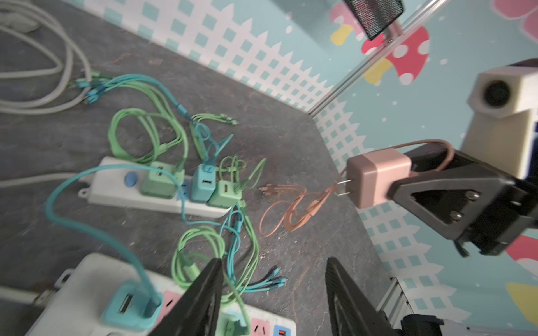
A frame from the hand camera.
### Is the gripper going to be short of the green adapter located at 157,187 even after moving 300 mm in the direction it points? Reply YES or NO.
NO

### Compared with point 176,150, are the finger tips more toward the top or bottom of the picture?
bottom

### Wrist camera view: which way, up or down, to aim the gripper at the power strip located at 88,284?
down

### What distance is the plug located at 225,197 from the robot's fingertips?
201 mm

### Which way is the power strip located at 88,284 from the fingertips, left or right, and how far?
176 mm left

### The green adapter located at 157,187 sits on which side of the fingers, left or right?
left

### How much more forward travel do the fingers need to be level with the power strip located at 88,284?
54 mm

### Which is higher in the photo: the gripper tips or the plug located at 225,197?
the plug located at 225,197

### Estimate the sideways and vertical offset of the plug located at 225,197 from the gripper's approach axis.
68 mm left and 84 mm down

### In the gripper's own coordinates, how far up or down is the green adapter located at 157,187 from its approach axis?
45 mm down

